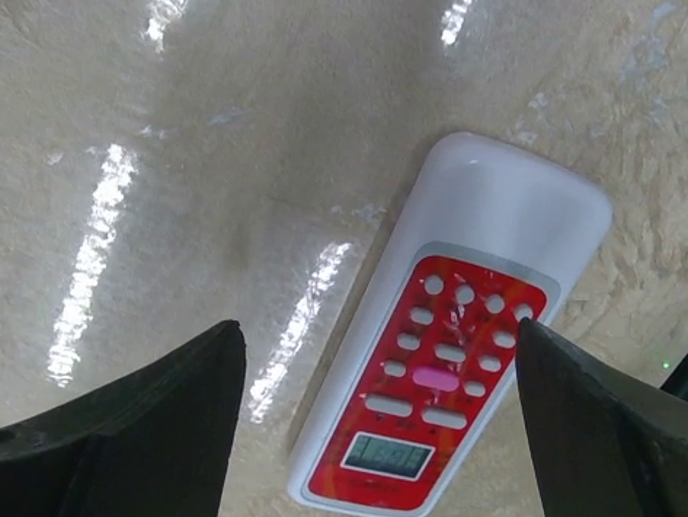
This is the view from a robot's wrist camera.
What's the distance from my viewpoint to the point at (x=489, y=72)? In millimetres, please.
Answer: 145 millimetres
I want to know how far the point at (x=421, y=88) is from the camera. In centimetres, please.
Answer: 14.6 centimetres
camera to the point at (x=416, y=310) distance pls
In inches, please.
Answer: 6.1 inches
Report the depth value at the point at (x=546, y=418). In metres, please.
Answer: 0.119 metres
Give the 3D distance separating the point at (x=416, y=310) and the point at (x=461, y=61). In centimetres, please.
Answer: 6.6 centimetres
